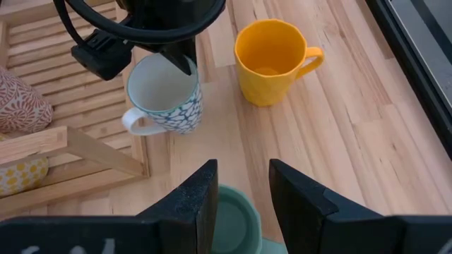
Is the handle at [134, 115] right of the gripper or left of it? left
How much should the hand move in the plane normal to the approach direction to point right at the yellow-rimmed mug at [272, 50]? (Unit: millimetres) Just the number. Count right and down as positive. [60, -45]
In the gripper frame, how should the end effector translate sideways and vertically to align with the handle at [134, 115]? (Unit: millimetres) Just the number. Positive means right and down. [-113, 22]
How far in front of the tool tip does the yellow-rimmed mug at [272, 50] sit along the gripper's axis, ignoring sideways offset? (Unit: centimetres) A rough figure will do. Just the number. 26
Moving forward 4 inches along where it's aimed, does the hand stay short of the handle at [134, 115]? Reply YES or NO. YES.
